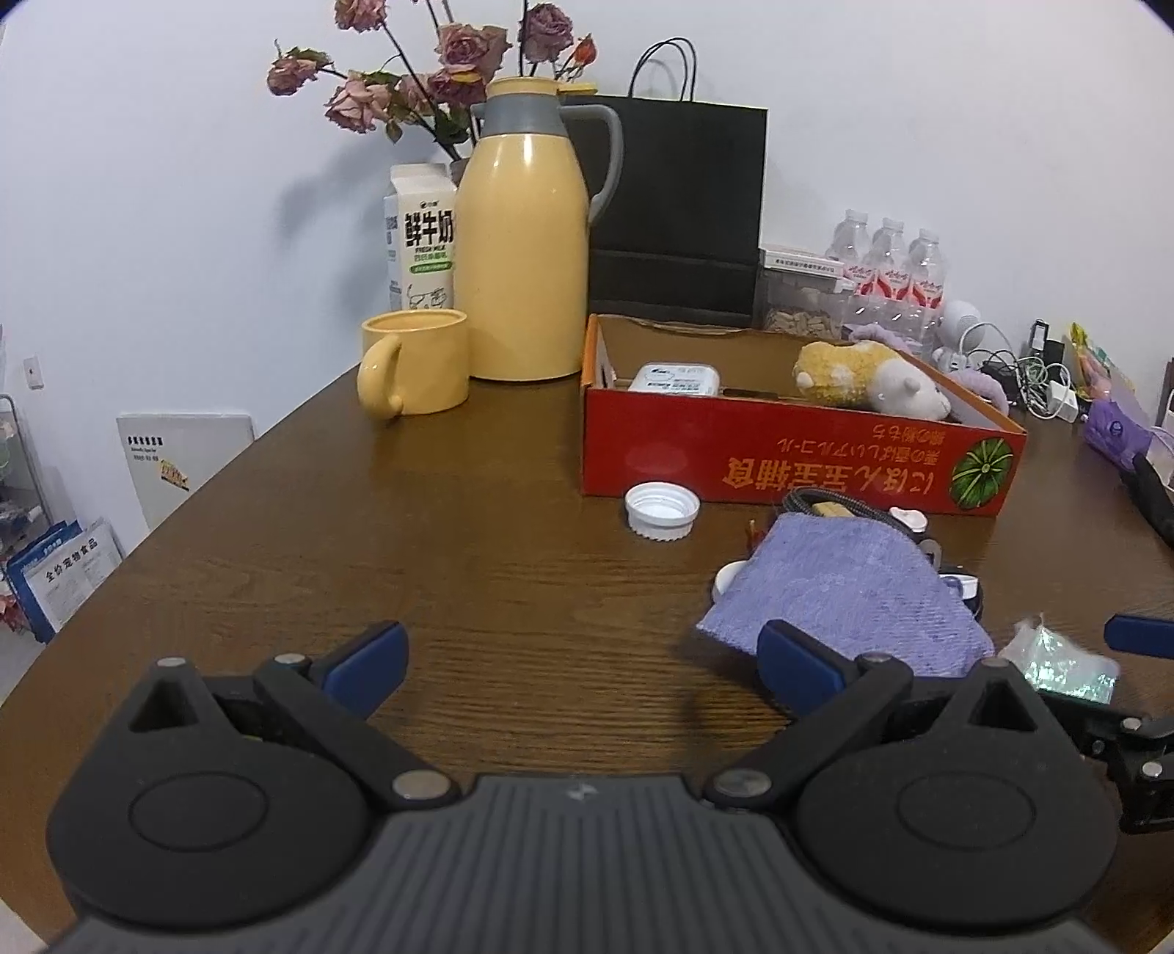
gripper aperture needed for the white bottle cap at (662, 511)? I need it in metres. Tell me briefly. It's about 0.038 m across.
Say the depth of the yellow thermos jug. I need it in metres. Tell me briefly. I'd say 0.448 m.
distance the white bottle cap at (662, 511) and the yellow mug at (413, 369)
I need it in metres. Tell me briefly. Just about 0.248 m.
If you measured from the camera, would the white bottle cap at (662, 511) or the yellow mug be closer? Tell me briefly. Looks like the white bottle cap.
